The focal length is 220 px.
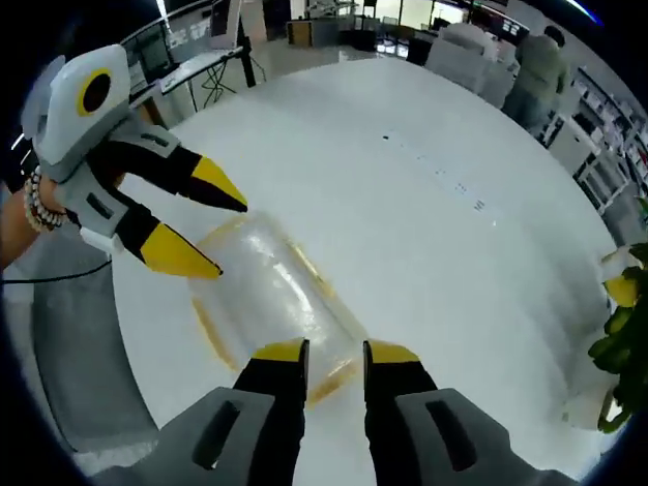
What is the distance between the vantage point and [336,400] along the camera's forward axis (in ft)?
0.609

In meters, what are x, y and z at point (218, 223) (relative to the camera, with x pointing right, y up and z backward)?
(-0.154, 0.028, -0.296)

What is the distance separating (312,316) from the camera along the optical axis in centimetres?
23.1

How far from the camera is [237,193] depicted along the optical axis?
0.144 meters

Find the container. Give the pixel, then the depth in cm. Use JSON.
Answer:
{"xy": [267, 286], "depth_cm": 25.0}

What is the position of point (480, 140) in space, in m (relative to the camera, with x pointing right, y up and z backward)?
(0.374, 0.250, -0.385)

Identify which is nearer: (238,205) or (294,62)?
(238,205)

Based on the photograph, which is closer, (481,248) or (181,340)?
(181,340)

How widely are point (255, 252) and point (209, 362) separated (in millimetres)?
152

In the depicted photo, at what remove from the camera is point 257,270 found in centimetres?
26.1

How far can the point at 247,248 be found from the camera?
0.275 m

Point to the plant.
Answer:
(623, 325)

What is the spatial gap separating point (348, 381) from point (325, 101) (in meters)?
0.553

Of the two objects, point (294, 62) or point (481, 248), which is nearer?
point (481, 248)

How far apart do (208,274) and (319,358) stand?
0.155m

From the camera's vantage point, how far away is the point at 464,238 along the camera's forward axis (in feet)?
0.869

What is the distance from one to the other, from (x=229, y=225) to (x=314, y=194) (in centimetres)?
13.0

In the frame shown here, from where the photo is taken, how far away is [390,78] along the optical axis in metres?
0.555

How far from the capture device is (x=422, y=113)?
0.429m
